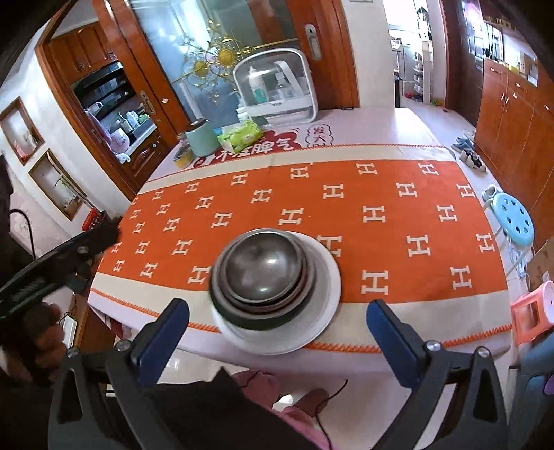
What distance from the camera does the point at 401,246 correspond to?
0.337 metres

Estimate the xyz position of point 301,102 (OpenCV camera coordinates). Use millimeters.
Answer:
(80, -460, 611)

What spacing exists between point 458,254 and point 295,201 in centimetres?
36.7

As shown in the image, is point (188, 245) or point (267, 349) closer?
point (267, 349)

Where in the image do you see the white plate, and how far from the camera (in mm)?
(327,287), 324 mm

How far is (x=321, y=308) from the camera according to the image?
0.308 metres

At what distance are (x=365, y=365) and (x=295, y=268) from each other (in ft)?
0.593

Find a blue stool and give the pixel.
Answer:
(512,218)

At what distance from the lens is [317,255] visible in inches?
14.11

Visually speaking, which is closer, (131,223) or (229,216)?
(229,216)

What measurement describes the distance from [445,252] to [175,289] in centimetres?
55.2

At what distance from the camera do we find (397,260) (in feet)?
1.071

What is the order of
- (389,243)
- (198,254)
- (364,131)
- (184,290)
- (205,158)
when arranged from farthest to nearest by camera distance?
(205,158) → (364,131) → (198,254) → (184,290) → (389,243)

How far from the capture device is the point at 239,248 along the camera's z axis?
1.022 feet

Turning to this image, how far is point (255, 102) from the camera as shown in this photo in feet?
2.155

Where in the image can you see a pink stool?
(533, 312)

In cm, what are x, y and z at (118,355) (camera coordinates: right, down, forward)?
(-6.9, 5.1, 6.2)

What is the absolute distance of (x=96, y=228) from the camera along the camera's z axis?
108 millimetres

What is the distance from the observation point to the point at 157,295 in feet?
1.375

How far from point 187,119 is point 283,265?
954mm
